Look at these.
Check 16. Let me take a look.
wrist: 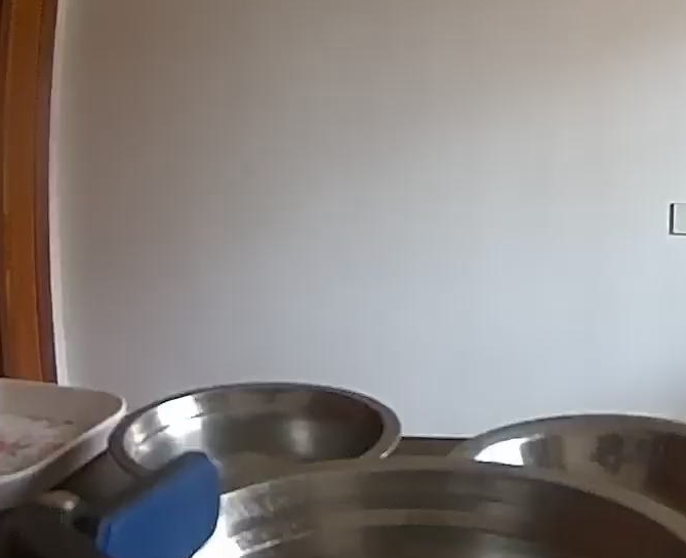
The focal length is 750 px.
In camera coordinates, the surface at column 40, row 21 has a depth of 2.01 meters.
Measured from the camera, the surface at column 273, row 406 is 0.35 meters away.
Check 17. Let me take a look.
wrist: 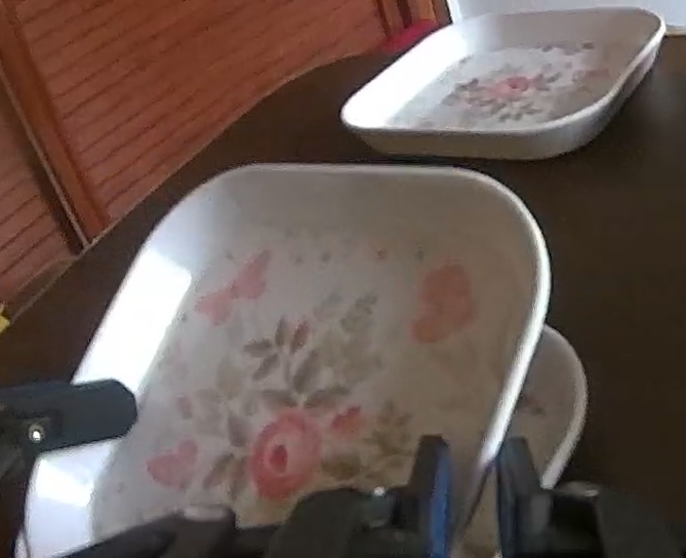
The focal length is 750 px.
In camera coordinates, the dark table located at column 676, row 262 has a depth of 0.23 meters.
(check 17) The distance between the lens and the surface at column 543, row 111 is 0.35 meters.
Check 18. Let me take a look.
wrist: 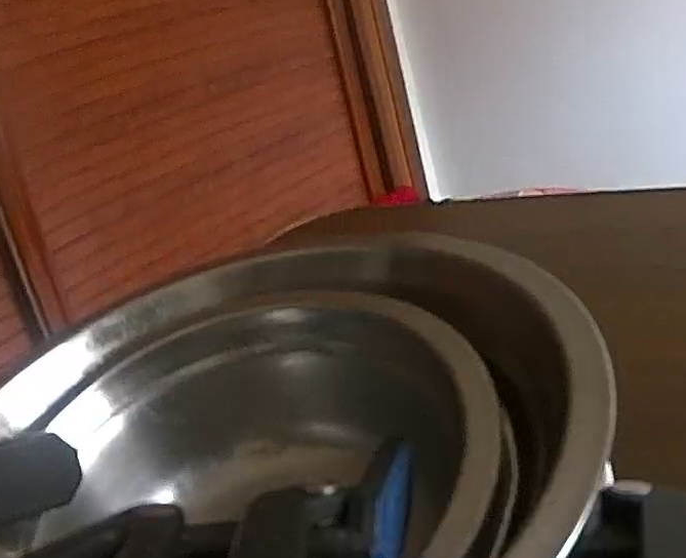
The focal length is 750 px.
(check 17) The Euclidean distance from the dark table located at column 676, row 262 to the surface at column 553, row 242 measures 0.05 meters.
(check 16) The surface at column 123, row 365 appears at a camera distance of 2.22 meters.
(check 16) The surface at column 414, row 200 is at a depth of 1.93 meters.
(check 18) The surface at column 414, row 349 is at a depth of 0.16 meters.
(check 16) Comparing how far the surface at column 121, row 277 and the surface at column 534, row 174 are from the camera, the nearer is the surface at column 534, row 174.
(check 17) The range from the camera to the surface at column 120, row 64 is 0.85 meters.
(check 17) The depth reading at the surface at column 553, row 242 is 0.27 meters.
